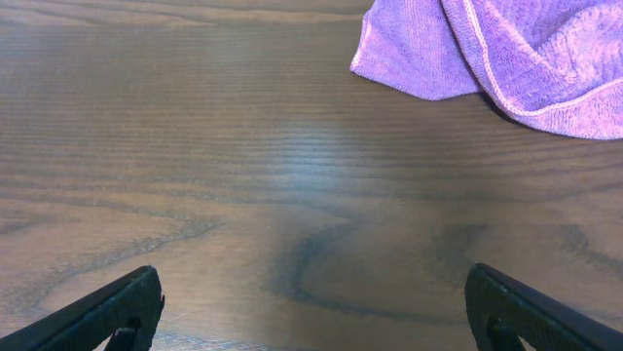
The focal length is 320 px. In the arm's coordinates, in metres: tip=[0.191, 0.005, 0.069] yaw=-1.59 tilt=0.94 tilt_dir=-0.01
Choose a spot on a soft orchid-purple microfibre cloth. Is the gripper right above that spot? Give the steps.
Soft orchid-purple microfibre cloth: at (529, 50)
Going straight down, the gripper lands at: (310, 316)
Offset right in the image ≈ 0.137 m
Offset up in the image ≈ 0.151 m
Image right, in the arm's axes = (cos(yaw), sin(yaw)) = (cos(-1.59), sin(-1.59)) = (-0.019, -1.000)
Image up, in the arm's axes = (-sin(yaw), cos(yaw)) = (1.000, -0.019)
Move = offset right × image right + offset up × image up = 0.137 × (-0.019, -1.000) + 0.151 × (1.000, -0.019) = (0.148, -0.140) m
Goal = tip + move = (0.191, 0.005) + (0.148, -0.140) = (0.339, -0.135) m
Distance to move = √(0.148² + (-0.140)²) = 0.204 m
Lined up (within 0.02 m)? 0.204 ≥ 0.02, so no
